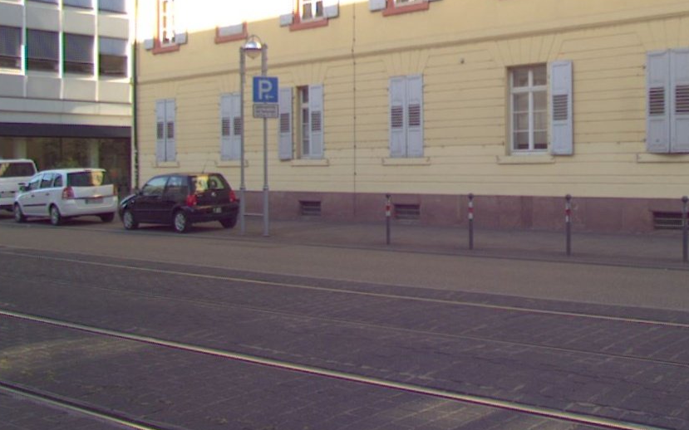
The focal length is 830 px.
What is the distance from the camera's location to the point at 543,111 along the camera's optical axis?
18.7 m

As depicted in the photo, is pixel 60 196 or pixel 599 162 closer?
pixel 599 162

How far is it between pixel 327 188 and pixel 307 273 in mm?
10516

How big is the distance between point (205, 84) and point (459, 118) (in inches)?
397

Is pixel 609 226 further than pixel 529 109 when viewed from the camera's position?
No

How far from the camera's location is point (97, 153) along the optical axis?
140ft

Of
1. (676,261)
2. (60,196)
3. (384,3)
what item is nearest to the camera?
(676,261)

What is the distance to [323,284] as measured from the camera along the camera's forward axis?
34.8 feet

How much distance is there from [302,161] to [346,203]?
7.36ft

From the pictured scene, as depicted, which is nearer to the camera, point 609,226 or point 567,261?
point 567,261

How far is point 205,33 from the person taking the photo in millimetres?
26450

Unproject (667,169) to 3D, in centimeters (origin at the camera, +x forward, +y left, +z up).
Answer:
(1612, -649, 87)

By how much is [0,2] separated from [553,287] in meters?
35.5

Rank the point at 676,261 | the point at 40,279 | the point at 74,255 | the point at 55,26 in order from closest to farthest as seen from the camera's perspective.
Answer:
the point at 40,279 → the point at 676,261 → the point at 74,255 → the point at 55,26

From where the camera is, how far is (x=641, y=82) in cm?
1638

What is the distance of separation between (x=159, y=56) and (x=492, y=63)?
537 inches

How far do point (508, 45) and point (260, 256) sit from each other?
24.8 ft

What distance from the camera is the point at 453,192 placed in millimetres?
19875

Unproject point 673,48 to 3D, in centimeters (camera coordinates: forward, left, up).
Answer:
(1576, -652, 320)

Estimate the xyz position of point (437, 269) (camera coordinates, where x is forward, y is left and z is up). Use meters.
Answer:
(12.82, -1.46, -0.81)

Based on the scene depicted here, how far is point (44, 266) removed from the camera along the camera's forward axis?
533 inches

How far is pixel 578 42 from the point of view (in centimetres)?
1729

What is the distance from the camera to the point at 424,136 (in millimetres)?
20404
